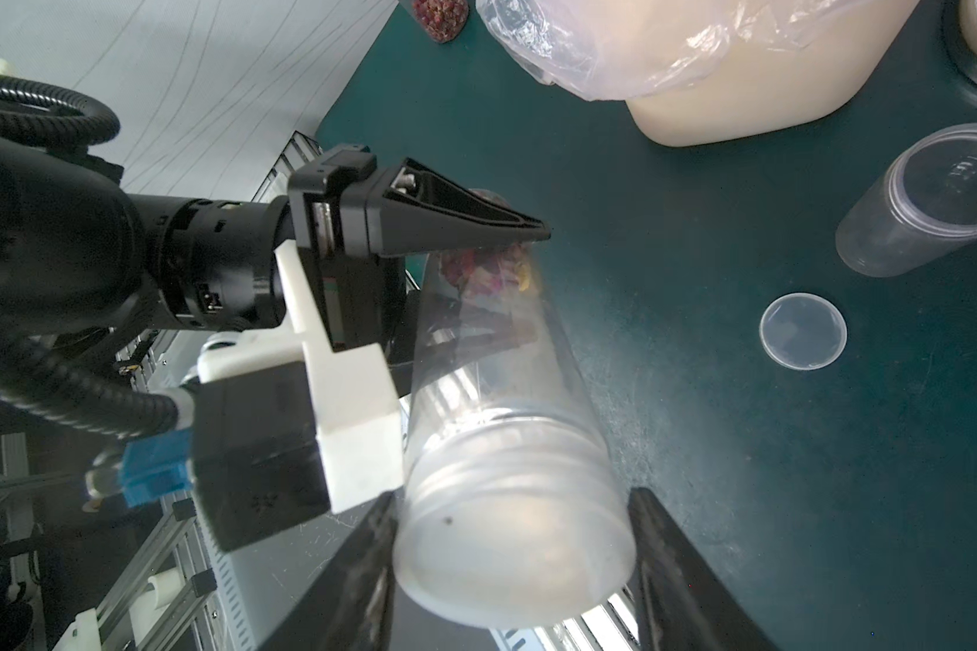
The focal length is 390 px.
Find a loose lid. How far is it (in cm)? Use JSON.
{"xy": [803, 329], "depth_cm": 30.9}
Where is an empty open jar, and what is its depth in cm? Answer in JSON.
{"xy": [937, 205], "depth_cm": 21.3}
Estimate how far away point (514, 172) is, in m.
0.454
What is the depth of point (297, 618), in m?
0.062
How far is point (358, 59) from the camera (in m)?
0.606
